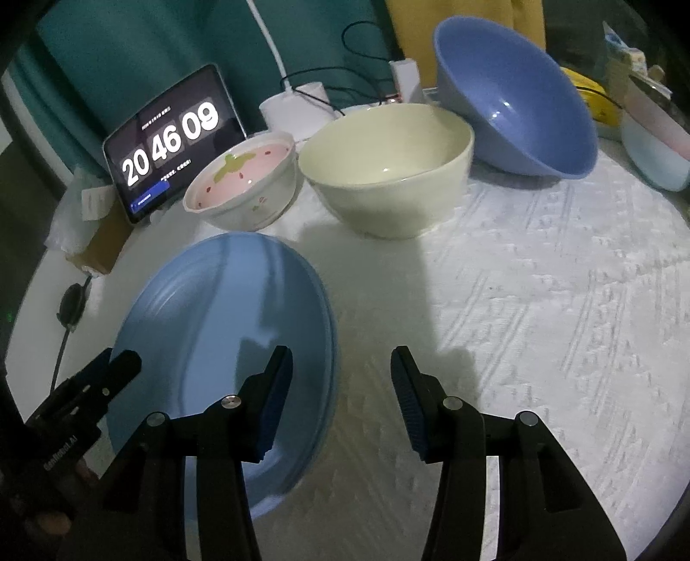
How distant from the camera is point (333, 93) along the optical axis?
1.066ft

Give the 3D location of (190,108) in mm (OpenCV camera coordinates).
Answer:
(-227, -258, 287)

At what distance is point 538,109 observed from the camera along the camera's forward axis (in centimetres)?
16.4

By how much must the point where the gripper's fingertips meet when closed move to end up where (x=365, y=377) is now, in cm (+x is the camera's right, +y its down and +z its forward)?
(1.2, 1.7, 1.0)

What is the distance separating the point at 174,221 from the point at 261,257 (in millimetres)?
252

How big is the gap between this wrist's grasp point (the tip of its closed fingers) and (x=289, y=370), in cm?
3.2

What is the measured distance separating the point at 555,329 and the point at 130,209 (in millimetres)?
544

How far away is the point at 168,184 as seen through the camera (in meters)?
0.33

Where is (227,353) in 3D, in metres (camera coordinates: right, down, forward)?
(-0.075, 0.047, 0.158)

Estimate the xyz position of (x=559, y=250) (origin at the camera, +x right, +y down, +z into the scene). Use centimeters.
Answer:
(15.1, -2.2, 13.9)

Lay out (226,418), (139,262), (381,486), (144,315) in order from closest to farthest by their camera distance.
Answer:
(226,418) < (381,486) < (144,315) < (139,262)

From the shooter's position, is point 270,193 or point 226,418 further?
point 270,193

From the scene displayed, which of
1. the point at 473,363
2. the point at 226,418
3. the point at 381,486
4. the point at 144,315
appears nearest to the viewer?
the point at 226,418

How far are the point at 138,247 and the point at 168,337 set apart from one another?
0.833 feet

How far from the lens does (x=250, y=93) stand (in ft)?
1.04

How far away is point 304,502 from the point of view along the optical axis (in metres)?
0.10

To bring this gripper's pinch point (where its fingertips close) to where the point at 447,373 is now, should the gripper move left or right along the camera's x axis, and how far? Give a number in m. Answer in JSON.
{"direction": "right", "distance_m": 0.054}

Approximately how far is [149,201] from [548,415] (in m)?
0.52

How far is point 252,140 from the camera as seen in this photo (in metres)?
0.25

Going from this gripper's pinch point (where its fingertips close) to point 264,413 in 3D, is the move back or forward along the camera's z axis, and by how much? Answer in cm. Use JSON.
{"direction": "back", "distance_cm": 5.6}

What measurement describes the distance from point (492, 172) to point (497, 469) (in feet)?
0.74

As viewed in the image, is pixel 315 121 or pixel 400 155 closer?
pixel 400 155

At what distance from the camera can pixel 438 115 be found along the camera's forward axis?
6.40 inches

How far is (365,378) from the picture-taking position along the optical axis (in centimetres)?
13.9

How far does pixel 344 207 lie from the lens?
0.15 metres

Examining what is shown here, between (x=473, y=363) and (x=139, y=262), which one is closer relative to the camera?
(x=473, y=363)
